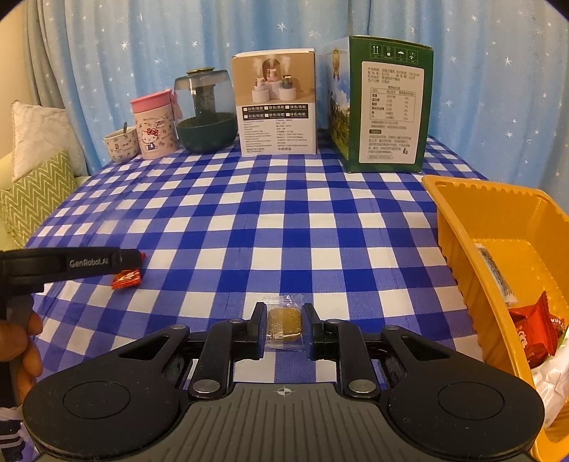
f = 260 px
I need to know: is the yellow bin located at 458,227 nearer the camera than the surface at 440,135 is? Yes.
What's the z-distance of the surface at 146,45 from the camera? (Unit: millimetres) Approximately 595 millimetres.
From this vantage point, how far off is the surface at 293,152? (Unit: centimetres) Approximately 43.7 centimetres.
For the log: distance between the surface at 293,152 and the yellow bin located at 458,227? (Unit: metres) Approximately 0.324 metres.
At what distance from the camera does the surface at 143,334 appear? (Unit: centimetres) Approximately 18.9 centimetres.
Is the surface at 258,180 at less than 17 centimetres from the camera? No.
